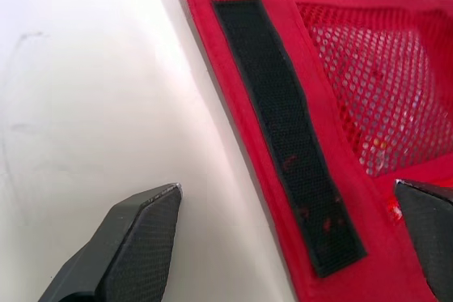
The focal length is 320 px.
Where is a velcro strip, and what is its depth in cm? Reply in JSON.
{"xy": [282, 129], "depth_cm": 11.5}
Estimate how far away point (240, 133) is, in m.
0.11
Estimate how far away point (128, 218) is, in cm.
7.1
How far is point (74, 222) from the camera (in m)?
0.09
